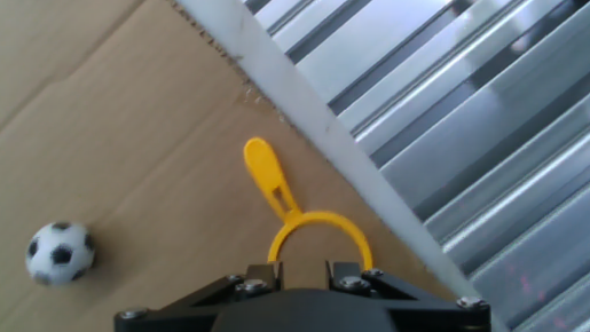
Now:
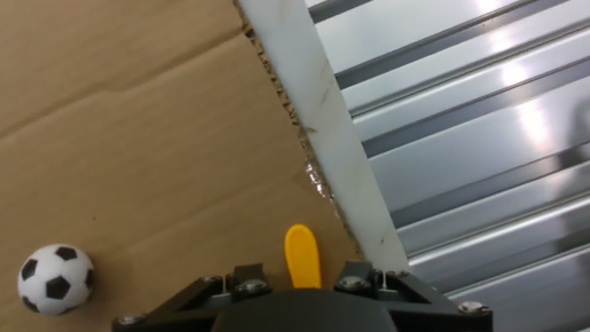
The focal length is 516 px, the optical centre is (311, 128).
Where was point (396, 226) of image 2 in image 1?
[336, 113]
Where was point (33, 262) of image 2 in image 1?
[36, 239]
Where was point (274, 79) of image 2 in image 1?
[193, 23]
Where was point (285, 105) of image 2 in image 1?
[210, 43]
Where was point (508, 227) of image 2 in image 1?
[428, 81]
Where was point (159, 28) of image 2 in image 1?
[81, 12]
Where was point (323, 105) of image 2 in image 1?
[243, 33]
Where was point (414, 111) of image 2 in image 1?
[320, 11]
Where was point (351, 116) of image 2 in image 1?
[269, 34]
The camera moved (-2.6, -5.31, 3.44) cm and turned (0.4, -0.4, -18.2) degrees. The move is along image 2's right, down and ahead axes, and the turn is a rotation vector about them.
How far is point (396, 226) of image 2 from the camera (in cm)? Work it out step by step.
Same point in image 1: (336, 113)
Lens distortion: small
Without the rotation = (336, 113) rotated by (-0.4, 0.4, 18.2) degrees = (342, 126)
Parallax in y = 126 - 226 = -100 px
Pixels from centre = 126 - 128 = -2 px
Depth = (focal length * move down - pixels from centre * move ahead) / parallax = (516 * (-5.31) - (-2) * 3.44) / (-100) = (-2739.96 - (-6.88)) / (-100) = -2733.08 / (-100) = 27.3 cm
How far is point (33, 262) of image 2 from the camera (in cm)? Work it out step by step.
Same point in image 1: (36, 239)
Lens distortion: small
Without the rotation = (36, 239) rotated by (-0.4, 0.4, 18.2) degrees = (19, 152)
Parallax in y = 152 - 262 = -110 px
Pixels from centre = 152 - 128 = 24 px
Depth = (focal length * move down - pixels from centre * move ahead) / parallax = (516 * (-5.31) - 24 * 3.44) / (-110) = (-2739.96 - 82.56) / (-110) = -2822.52 / (-110) = 25.7 cm
